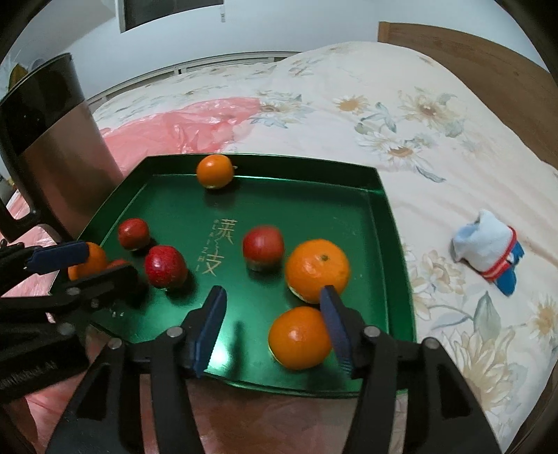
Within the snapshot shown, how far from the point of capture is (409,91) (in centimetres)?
36.0

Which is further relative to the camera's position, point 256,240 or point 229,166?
point 229,166

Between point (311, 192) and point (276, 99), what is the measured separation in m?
0.379

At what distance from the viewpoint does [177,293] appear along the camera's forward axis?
0.505ft

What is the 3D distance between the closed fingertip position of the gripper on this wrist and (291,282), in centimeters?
1.5

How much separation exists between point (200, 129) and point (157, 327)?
0.833ft

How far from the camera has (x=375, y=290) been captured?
0.509 ft

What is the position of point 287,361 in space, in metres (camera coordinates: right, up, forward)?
(0.008, -0.069, 0.101)

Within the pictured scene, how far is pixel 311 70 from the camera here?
1.852 ft

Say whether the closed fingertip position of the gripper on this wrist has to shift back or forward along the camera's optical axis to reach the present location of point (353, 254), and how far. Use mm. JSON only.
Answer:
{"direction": "forward", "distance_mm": 49}

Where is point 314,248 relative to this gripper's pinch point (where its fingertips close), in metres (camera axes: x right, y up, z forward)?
(0.026, 0.027, 0.009)

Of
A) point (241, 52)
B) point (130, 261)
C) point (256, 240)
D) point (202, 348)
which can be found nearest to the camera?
point (202, 348)

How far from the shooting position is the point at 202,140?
26.8 cm

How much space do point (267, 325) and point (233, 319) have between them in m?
0.025

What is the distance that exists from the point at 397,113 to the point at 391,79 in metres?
0.159

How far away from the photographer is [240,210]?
0.213 meters

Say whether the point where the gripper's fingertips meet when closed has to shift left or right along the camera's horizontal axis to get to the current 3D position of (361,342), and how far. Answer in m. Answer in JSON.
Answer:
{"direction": "right", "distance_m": 0.033}

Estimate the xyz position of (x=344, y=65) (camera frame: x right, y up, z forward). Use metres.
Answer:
(0.220, 0.521, 0.489)

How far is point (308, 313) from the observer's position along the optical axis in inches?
4.45

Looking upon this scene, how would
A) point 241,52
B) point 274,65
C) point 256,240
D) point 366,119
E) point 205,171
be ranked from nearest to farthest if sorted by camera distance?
point 256,240, point 205,171, point 366,119, point 274,65, point 241,52

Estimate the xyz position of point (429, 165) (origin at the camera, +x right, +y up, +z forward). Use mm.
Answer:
(249, 109, 262)

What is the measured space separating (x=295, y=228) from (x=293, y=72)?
72.4cm

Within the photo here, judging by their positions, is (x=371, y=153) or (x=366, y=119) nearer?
(x=371, y=153)

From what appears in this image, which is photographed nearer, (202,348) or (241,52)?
(202,348)

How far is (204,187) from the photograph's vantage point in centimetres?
23.9

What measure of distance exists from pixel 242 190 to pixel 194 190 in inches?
2.30

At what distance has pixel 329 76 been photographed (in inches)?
19.42
